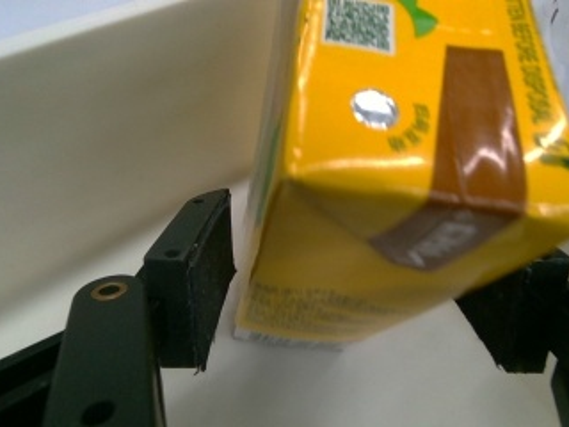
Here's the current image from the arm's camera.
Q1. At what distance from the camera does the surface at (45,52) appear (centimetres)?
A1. 7.8 cm

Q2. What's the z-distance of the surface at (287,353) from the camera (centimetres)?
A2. 13.7 cm

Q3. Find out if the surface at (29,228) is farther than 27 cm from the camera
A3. Nope

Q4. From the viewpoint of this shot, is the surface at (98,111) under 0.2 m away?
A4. Yep

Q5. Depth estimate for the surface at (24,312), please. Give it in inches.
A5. 5.1 in

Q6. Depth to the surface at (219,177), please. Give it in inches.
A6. 6.1 in

